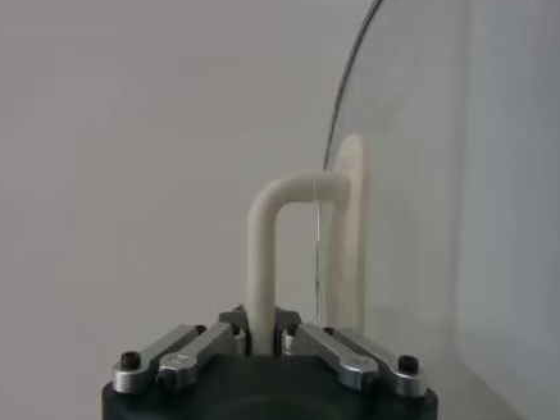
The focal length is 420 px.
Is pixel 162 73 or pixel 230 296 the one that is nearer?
pixel 162 73

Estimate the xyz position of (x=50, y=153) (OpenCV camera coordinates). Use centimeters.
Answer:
(-30.8, -7.7, 53.9)

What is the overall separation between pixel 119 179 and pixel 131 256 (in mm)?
107

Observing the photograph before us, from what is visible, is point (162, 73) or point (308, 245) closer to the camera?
point (162, 73)

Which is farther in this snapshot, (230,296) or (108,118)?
(230,296)

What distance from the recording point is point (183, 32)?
1.760 feet

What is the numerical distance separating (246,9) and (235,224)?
281 mm

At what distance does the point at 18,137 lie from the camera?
1.747ft

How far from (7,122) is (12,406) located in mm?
408

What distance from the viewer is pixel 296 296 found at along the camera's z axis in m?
0.60

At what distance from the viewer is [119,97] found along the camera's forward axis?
53.9cm

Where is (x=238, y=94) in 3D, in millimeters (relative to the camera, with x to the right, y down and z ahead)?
(-55, -152, 553)

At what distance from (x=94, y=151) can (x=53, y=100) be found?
85 millimetres

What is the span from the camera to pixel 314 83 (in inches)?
22.12

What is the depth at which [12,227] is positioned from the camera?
0.55 metres

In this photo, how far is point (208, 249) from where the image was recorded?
22.66 inches

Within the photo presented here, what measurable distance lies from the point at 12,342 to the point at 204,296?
28.4 centimetres

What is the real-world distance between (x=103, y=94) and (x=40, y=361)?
1.274 feet

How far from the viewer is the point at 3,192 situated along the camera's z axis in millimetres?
539

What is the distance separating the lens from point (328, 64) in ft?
1.84

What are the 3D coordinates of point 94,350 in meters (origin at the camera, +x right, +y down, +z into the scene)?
(-0.265, 0.200, 0.577)
